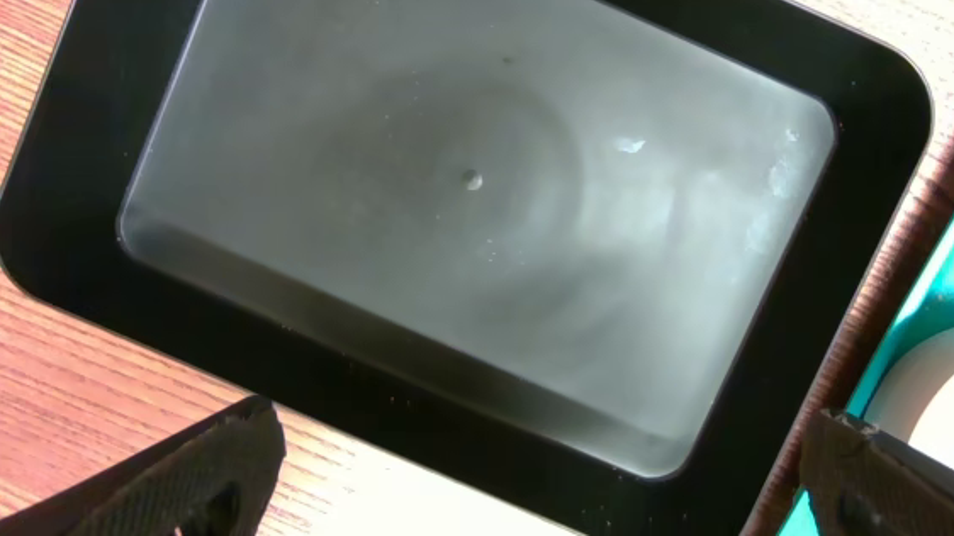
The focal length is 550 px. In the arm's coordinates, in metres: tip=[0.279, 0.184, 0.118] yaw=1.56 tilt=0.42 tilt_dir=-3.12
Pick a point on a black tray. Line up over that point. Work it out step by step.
Black tray: at (68, 262)
Spot straight below the gripper: (545, 303)
Error right in the image: about -0.175 m
Error up in the image: about 0.017 m
Image right, in the arm's axes = (cos(yaw), sin(yaw)) = (cos(1.56), sin(1.56)) = (0.011, 1.000)
Image up, in the arm's axes = (-sin(yaw), cos(yaw)) = (-1.000, 0.011)
Move = error right * image right + error up * image up = -0.175 * (0.011, 1.000) + 0.017 * (-1.000, 0.011) = (-0.019, -0.175) m
Goal = tip + move = (0.279, 0.184) + (-0.019, -0.175) = (0.260, 0.009) m
Length of the move = sqrt((-0.019)^2 + (-0.175)^2) = 0.176 m
Lined up to begin with (within 0.02 m)? 0.176 >= 0.02, so no
